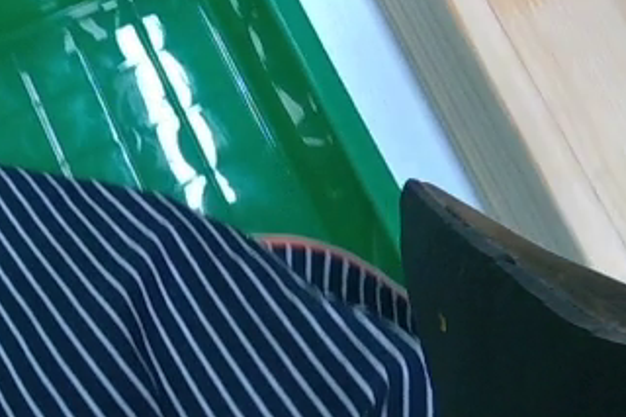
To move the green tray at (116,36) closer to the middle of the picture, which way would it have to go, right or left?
right
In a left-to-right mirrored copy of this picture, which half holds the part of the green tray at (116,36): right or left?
right
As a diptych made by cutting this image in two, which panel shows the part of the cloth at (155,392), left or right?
left
